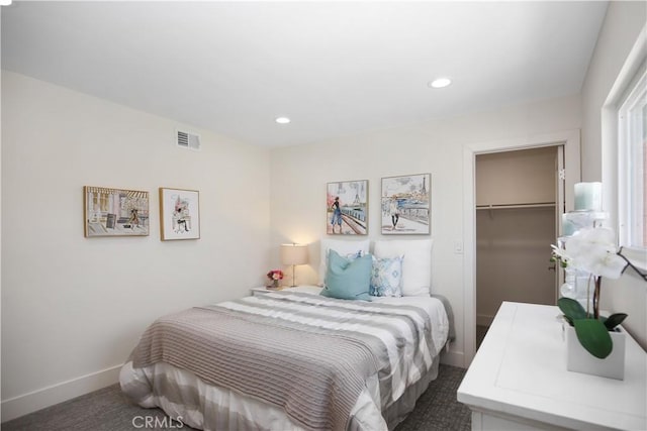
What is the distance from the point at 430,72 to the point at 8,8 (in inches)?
96.3

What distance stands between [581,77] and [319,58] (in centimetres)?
193

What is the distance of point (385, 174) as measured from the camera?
3570 mm

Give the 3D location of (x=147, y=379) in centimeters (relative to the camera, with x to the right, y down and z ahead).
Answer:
(-126, 117, 232)

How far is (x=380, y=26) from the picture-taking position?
1.79m

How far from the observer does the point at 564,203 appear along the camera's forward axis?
108 inches

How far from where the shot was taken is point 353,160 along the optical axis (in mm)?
3803

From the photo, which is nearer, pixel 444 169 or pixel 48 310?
pixel 48 310

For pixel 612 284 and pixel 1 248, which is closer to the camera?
pixel 612 284

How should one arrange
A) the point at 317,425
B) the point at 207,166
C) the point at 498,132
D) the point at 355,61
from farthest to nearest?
the point at 207,166, the point at 498,132, the point at 355,61, the point at 317,425

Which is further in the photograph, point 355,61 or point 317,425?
point 355,61

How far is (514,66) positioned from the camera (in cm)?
221

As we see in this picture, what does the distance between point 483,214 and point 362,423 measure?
3648 mm

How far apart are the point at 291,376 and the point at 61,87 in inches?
109

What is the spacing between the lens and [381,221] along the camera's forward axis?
11.7 feet

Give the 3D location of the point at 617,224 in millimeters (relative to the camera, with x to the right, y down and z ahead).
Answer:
(1391, 43, 1535)

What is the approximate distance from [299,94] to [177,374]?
2.28 metres

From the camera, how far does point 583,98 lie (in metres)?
2.49

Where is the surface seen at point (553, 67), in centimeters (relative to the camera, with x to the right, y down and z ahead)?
(157, -102, 222)

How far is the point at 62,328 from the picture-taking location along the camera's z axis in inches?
98.6

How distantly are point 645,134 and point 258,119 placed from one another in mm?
2880

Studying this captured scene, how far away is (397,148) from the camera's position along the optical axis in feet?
11.5

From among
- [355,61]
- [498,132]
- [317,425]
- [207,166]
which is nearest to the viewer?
[317,425]
